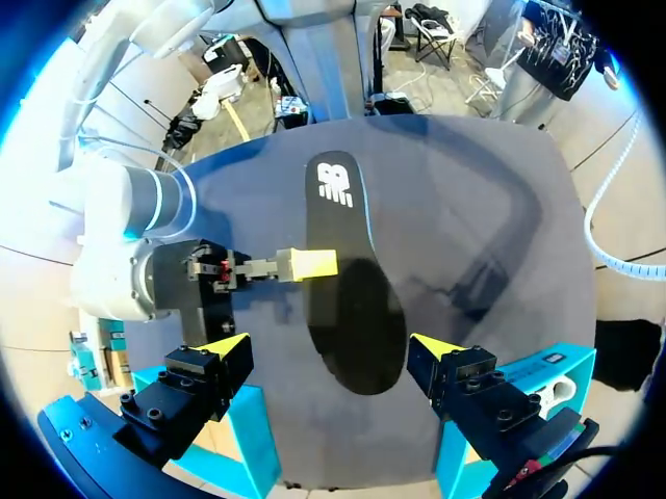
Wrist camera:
* **camera-to-point at (x=206, y=116) distance (centimeters):** 166.6
* **est. distance the point at (x=299, y=350) to the point at (x=174, y=110) (centimeters):** 276.5
* **the point at (x=346, y=315) depth (centimeters):** 18.9
